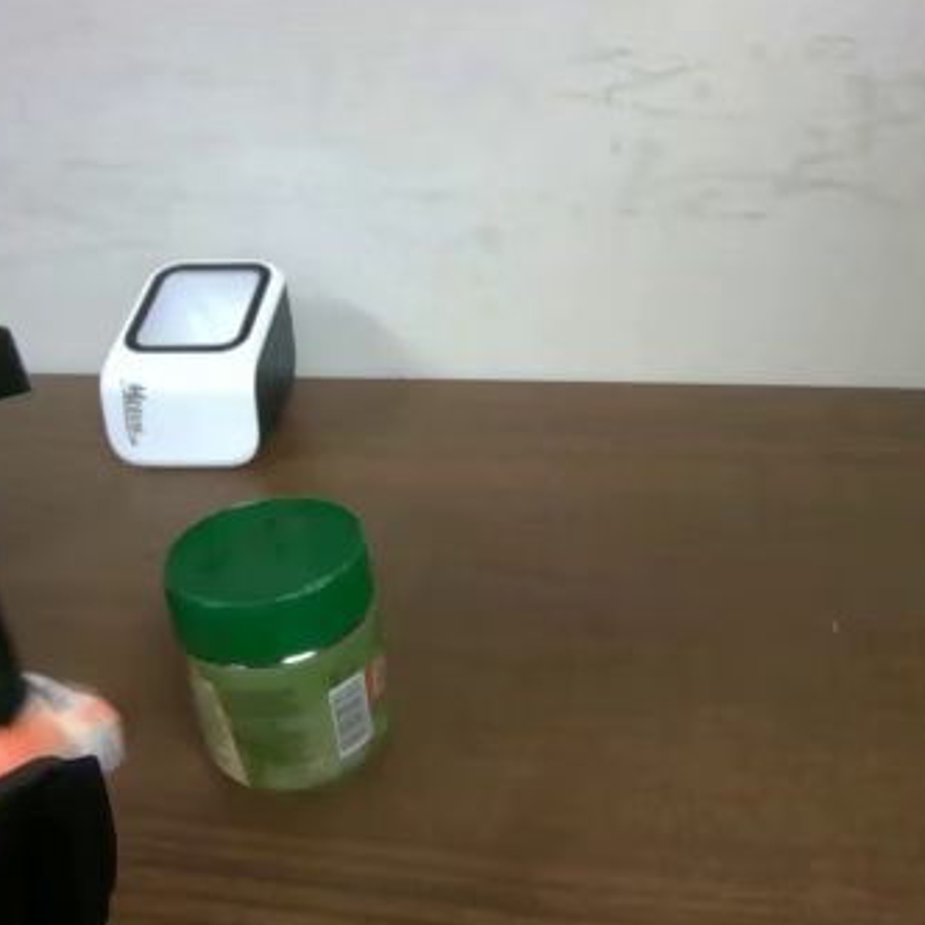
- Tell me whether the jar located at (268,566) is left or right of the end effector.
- Left
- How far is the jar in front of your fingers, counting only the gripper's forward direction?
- 18.0 centimeters
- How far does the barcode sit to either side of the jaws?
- Left 6.3 centimeters
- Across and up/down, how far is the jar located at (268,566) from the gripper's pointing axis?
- Left 8.6 centimeters / down 7.3 centimeters
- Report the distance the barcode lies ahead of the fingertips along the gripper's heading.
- 17.4 centimeters
